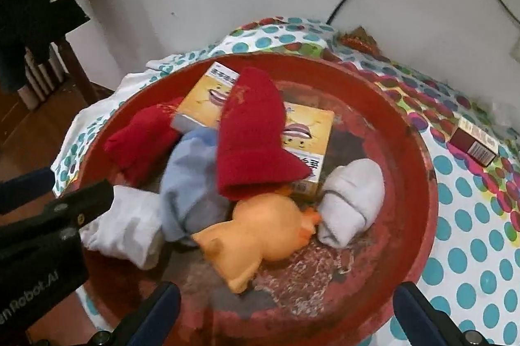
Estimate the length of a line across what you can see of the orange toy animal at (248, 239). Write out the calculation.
Real size ≈ 6.5 cm
Opposite edges: (213, 266), (296, 205)
Size in the image = √((296 - 213)² + (266 - 205)²) = 103 px
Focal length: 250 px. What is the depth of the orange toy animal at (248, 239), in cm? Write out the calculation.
Distance from the camera = focal length · real size / size in the image = 250 · 6.5 / 103 = 15.8 cm
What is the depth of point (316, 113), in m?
0.218
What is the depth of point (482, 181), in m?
0.228
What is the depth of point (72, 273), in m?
0.061
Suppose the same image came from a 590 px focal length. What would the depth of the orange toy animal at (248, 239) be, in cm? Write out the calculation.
Distance from the camera = focal length · real size / size in the image = 590 · 6.5 / 103 = 37.2 cm
